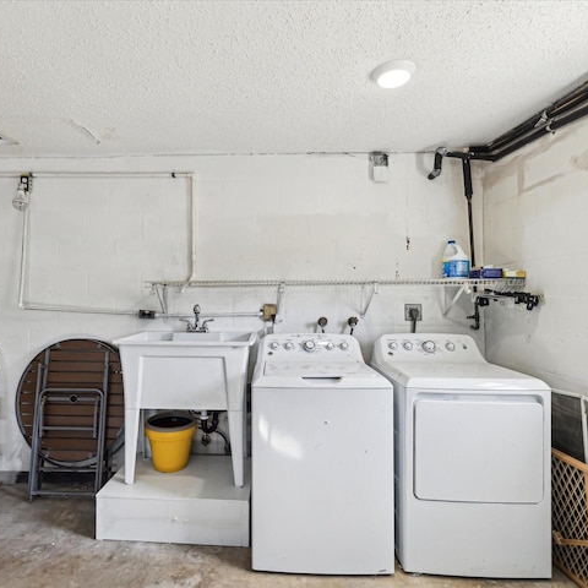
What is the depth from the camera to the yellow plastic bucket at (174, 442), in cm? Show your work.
Edges: (171, 411), (171, 473)
Actual size across the line of sight ≈ 35.6 cm
Apparent size = 473 - 411 = 62 px
Focal length ≈ 380 px
Distance = focal length · actual size / apparent size = 380 · 35.6 / 62 = 218.2 cm
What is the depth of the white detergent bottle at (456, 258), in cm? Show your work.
Edges: (454, 239), (454, 278)
Actual size across the line of sight ≈ 22.6 cm
Apparent size = 278 - 239 = 39 px
Distance = focal length · actual size / apparent size = 380 · 22.6 / 39 = 220.2 cm
